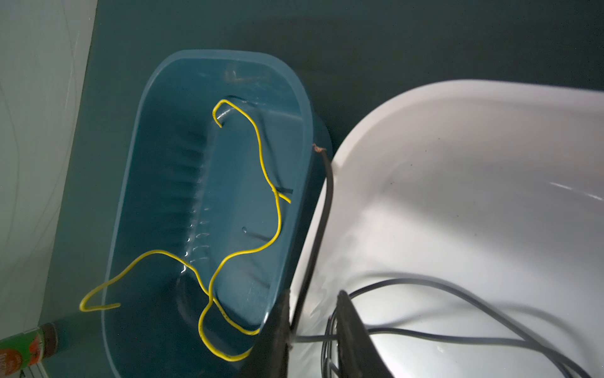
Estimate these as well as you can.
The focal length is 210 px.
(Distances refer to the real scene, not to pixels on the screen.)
<question>How far is point 270,39 away from point 347,108? Tell me briefly.</question>
<answer>I'd say 0.107 metres.</answer>
<question>Of point 508,87 and point 180,335, which sits deeper in the scene? Tell me briefly.</question>
<answer>It's point 180,335.</answer>
<question>Estimate the camera's range to point 380,363. Tell me briefly.</question>
<answer>About 0.061 metres.</answer>
<question>Checking: how far is point 107,166 from point 428,269? Tell me briefly.</question>
<answer>0.447 metres or so.</answer>
<question>How far is point 180,335 from point 380,363? Tell me briefly.</question>
<answer>I'd say 0.228 metres.</answer>
<question>What's farther from the viewpoint: point 270,39 or point 428,269? Tell me briefly.</question>
<answer>Point 270,39 is more distant.</answer>
<question>Given point 347,108 and point 107,166, return the one farther from the camera. Tell me briefly.</question>
<answer>Point 107,166 is further away.</answer>
